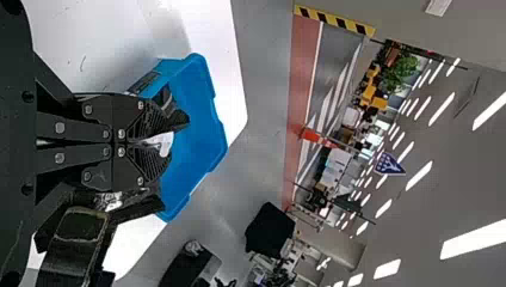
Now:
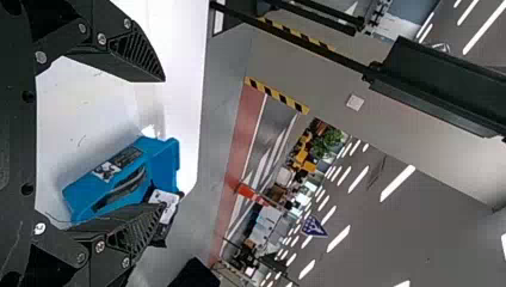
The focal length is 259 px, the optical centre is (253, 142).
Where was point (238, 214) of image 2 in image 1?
[305, 159]
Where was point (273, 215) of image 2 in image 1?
[343, 158]
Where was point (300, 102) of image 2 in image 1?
[362, 22]
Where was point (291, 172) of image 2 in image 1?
[359, 112]
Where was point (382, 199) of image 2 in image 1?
[475, 126]
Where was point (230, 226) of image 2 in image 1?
[299, 171]
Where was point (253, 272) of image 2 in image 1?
[327, 213]
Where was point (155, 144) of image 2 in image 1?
[177, 64]
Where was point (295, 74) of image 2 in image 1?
out of view
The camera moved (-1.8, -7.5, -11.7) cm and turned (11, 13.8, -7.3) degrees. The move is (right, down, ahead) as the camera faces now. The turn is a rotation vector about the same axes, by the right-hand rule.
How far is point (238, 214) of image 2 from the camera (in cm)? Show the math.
Same point in image 1: (305, 159)
Lens distortion: small
Corrected for the turn = (305, 159) rotated by (-11, -13.8, 7.3) degrees = (237, 212)
Parallax in y = 212 − 214 = -2 px, too small to triangulate
Depth ≈ 680.5 cm
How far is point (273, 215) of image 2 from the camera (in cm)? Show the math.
Same point in image 1: (343, 158)
Lens distortion: small
Corrected for the turn = (343, 158) rotated by (-11, -13.8, 7.3) degrees = (273, 214)
Parallax in y = 214 − 215 = -1 px, too small to triangulate
Depth ≈ 896.9 cm
